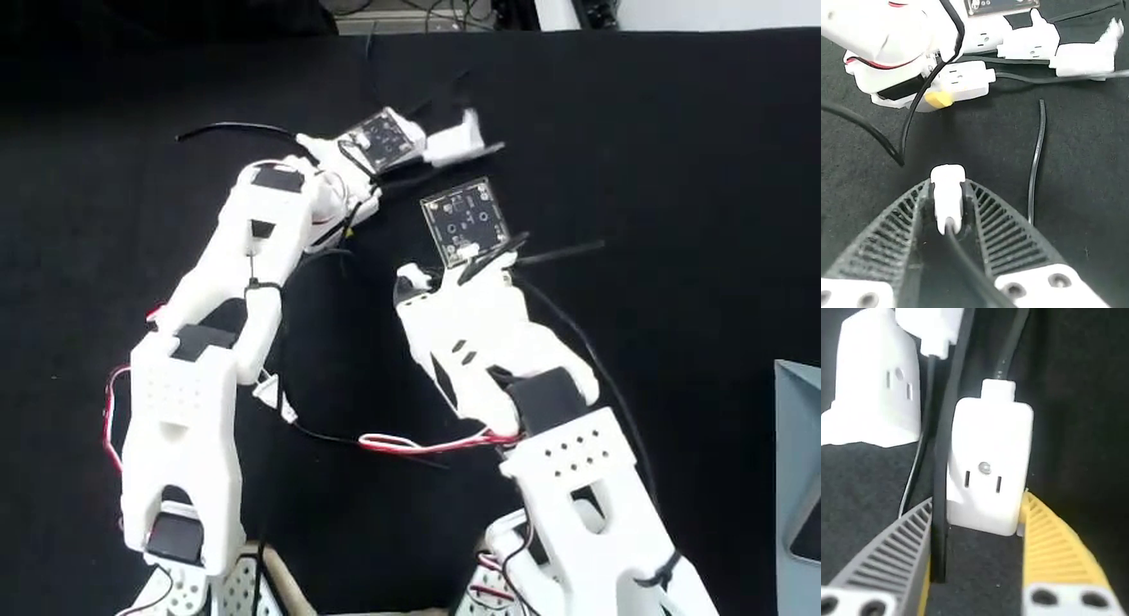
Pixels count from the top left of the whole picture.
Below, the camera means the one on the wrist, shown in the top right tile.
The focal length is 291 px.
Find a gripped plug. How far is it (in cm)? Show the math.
Location: (947, 197)
Endpoints: (934, 200), (962, 197)
Size in the image = √((962 − 934)² + (200 − 197)²) = 28 px
Physical size ≈ 1.2 cm
Distance from the camera = focal length × physical size / size in the image = 291 × 1.2 / 28 = 12.5 cm
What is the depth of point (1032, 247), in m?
0.09
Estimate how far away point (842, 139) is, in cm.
25.6
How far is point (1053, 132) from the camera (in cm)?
25.9
